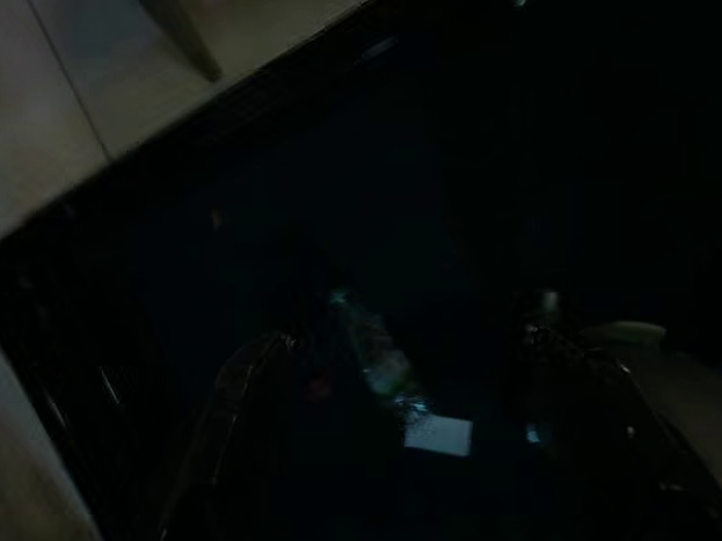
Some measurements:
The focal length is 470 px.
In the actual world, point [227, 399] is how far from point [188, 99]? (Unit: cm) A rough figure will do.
Roughly 78 centimeters.
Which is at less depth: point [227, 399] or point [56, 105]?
Point [227, 399].
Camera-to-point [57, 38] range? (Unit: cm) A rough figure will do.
Roughly 79 centimeters.
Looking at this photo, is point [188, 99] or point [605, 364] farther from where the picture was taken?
Point [188, 99].
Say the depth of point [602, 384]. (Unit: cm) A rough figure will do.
Roughly 8 centimeters.
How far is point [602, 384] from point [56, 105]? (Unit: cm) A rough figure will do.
Roughly 97 centimeters.
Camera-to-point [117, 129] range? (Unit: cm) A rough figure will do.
Roughly 79 centimeters.
